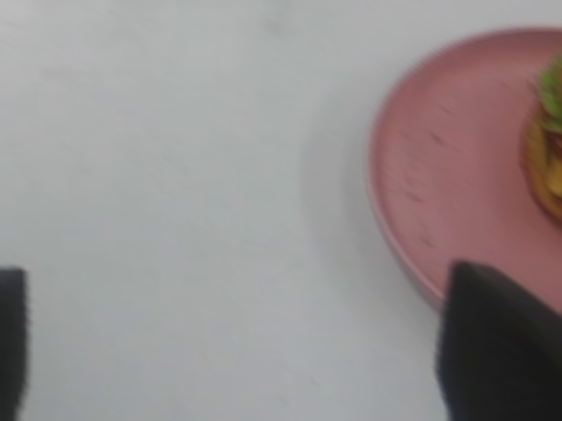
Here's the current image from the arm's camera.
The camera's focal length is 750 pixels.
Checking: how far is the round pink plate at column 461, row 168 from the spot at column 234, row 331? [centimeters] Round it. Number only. 15
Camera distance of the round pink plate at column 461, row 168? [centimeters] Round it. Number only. 42
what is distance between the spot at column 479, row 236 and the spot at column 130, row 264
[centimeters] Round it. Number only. 18
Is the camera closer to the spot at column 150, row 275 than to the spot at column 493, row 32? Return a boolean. True
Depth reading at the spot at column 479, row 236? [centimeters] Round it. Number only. 40
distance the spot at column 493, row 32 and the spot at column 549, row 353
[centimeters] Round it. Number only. 39
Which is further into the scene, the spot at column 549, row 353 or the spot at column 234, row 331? spot at column 234, row 331
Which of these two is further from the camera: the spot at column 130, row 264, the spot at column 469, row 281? spot at column 130, row 264
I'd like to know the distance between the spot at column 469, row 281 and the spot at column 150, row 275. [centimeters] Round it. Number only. 29
